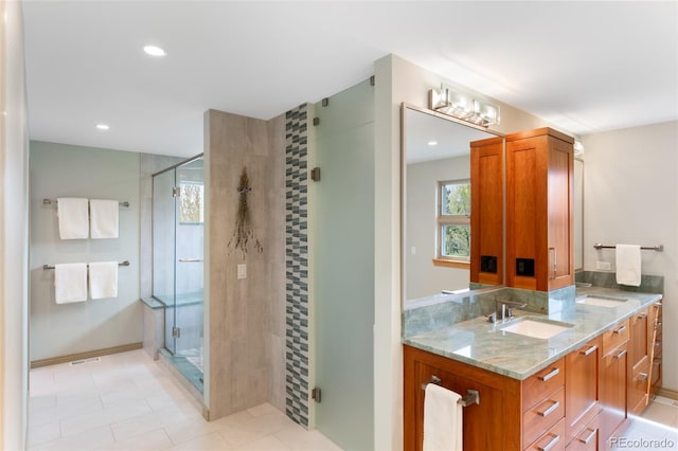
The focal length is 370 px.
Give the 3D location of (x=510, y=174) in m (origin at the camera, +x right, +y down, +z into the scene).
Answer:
(1.26, -0.38, 2.74)

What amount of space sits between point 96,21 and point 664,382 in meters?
4.86

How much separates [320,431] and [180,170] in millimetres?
2871

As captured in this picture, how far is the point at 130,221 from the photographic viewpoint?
455cm

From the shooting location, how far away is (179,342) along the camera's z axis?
3.86 meters

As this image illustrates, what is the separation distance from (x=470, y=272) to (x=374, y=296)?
2.50ft

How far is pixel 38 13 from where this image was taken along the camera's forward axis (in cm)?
160

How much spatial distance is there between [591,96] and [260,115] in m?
2.50

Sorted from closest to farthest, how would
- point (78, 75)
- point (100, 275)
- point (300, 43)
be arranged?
point (300, 43), point (78, 75), point (100, 275)

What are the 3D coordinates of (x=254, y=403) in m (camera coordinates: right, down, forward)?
(-0.71, 1.51, 3.15)

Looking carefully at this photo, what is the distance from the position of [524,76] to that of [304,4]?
1489 mm

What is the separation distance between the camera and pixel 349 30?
1.74 m

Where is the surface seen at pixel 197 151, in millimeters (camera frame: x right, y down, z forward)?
(-1712, -891, 4492)

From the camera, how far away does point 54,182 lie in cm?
407

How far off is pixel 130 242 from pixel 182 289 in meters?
1.22

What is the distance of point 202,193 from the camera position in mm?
3184

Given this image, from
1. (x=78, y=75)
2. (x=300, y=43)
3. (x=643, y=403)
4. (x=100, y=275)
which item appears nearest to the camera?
(x=300, y=43)

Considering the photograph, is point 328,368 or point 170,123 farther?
point 170,123

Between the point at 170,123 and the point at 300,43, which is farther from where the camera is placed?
the point at 170,123

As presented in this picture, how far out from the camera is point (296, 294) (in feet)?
9.55

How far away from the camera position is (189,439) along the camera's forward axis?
265cm

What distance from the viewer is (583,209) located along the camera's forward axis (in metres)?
3.70

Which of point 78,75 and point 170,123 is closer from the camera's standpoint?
point 78,75
